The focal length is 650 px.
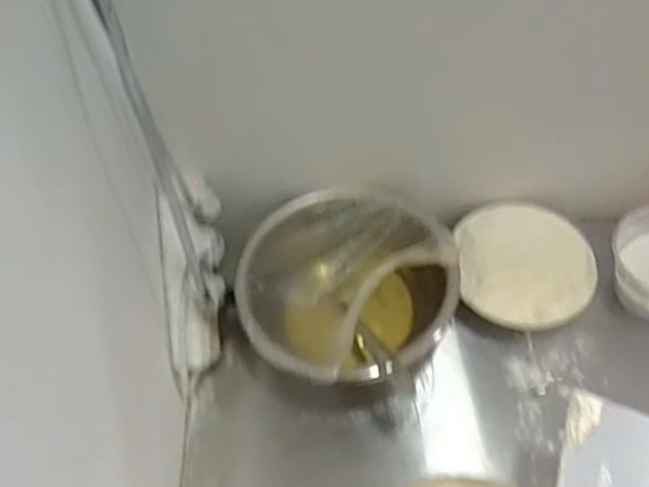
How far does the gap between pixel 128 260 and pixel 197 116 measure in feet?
0.656

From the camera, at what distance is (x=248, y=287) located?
0.645 meters

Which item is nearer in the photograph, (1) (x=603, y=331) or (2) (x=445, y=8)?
(1) (x=603, y=331)

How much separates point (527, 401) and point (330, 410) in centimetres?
20.0

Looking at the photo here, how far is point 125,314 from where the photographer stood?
1.750 ft

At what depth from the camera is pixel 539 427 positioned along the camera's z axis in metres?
0.645

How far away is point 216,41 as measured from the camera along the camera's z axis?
0.685 m

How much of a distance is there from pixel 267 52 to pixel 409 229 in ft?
0.828

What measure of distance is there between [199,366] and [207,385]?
5.8 centimetres

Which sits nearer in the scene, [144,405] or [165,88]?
[144,405]

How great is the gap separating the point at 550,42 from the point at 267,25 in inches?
16.19

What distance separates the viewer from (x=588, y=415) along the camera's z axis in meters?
0.488

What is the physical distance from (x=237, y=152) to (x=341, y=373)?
27.5cm

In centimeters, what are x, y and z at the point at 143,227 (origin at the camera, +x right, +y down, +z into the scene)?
(-16.2, -1.5, 59.3)

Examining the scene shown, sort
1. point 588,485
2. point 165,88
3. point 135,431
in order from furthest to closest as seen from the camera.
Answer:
point 165,88, point 135,431, point 588,485

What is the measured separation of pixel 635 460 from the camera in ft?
1.548

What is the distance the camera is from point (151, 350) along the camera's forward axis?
1.975ft

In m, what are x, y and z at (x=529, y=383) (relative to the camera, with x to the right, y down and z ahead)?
(0.210, 0.143, 0.662)

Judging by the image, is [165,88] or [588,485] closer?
[588,485]

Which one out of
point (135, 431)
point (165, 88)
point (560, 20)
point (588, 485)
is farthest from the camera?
point (560, 20)

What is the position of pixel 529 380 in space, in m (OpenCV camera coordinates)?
(0.210, 0.140, 0.663)

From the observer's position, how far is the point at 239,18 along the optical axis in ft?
2.284

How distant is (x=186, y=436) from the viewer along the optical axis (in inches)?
26.37
